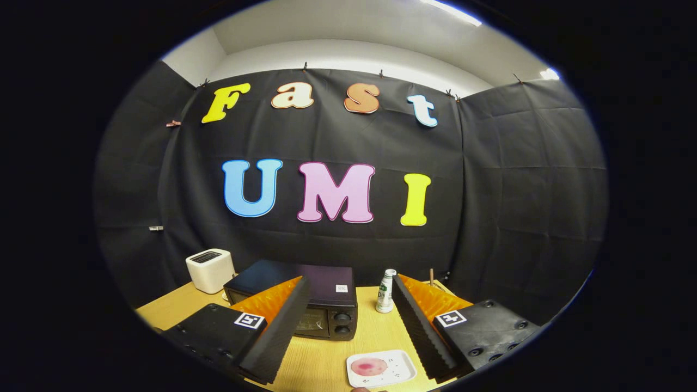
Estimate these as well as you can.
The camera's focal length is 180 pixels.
Of the pair point (494, 194) and the small white bottle near (386, 292), the one farther out is point (494, 194).
Point (312, 161) and point (469, 134) sit about 39.1 inches from each other.
The small white bottle near (386, 292) and the black toaster oven near (321, 305) sit about 10.6 inches from each other.
Measured from the camera, the black toaster oven near (321, 305) is 12.3 inches away.
Between the white toaster near (211, 270) and point (360, 242), the more distant from the lens is point (360, 242).
Looking through the camera, point (312, 161) is about 31.9 inches away.
